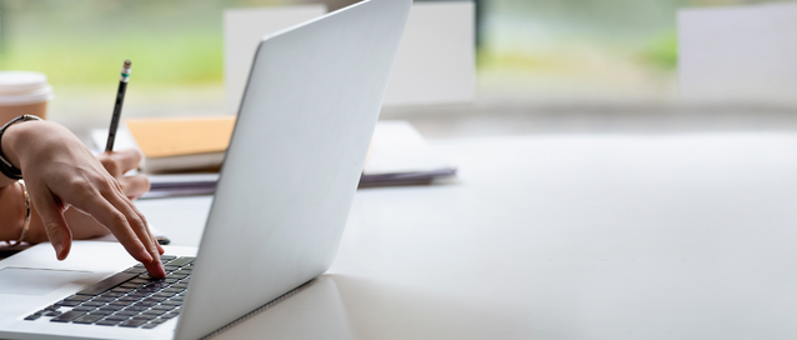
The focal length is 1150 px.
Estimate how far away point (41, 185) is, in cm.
107.0
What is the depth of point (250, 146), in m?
0.93
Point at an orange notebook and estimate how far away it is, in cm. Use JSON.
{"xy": [181, 143], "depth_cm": 159.7}
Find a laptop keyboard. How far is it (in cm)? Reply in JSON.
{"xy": [126, 299], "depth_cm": 101.1}
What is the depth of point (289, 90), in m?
0.94
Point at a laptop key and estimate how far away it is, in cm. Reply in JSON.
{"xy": [106, 284], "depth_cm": 104.9}
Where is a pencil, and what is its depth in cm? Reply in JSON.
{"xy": [118, 106], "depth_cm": 135.8}
